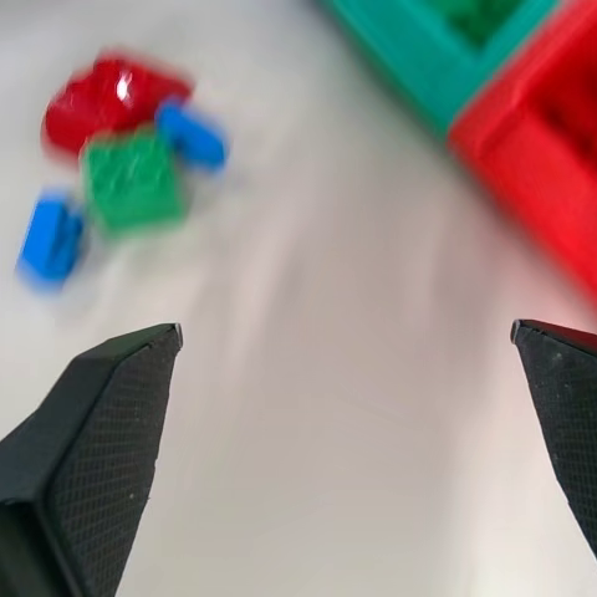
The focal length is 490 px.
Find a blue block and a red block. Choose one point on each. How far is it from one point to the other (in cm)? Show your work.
Blue block: pixel (197, 139), depth ≈ 19.4 cm
Red block: pixel (116, 96), depth ≈ 19.2 cm
Difference across the image ≈ 3.5 cm
Depth difference = 19.4 − 19.2 = 0.2 cm
Distance = √(difference across the image² + depth difference²) = √(3.5² + 0.2²) = 3.5 cm
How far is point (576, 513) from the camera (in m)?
0.078
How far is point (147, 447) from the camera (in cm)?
8.3
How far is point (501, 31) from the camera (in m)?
0.171
